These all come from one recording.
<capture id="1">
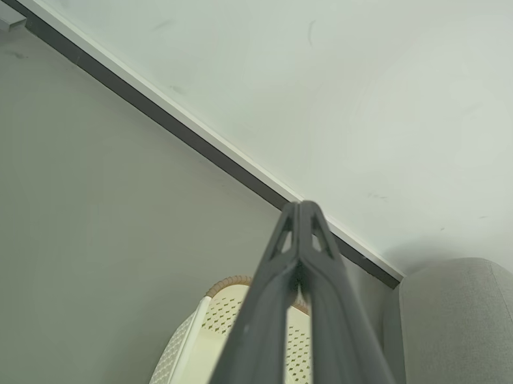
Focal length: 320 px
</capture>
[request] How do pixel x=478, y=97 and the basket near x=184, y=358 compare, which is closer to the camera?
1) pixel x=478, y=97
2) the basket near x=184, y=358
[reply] 2
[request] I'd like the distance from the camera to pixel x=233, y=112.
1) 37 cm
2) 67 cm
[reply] 2
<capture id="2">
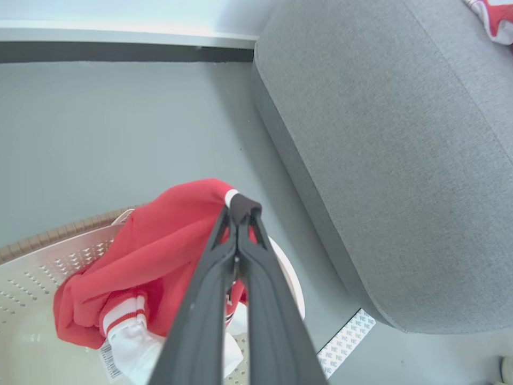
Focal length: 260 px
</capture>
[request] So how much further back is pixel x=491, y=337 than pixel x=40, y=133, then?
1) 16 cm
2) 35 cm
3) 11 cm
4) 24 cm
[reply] 2
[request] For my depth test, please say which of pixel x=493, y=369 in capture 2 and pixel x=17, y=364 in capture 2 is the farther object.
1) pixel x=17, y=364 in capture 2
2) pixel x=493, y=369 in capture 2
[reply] 2
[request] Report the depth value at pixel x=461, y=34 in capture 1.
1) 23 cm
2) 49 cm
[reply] 2
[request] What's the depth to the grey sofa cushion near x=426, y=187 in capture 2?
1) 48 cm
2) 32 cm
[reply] 2
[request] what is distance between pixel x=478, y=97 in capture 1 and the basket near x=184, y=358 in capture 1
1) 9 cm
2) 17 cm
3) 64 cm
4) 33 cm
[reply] 3
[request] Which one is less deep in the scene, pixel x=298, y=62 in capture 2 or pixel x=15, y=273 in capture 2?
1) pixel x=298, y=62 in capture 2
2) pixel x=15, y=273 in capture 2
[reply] 2
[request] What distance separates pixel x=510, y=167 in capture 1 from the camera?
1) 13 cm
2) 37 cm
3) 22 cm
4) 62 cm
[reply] 4
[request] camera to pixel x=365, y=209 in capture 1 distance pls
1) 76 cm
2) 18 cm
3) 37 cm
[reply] 1
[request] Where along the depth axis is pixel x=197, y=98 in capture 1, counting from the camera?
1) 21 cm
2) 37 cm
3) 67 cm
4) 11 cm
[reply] 3
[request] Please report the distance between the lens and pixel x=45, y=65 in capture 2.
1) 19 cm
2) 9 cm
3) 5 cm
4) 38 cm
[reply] 4
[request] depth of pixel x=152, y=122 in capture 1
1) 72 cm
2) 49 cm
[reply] 1
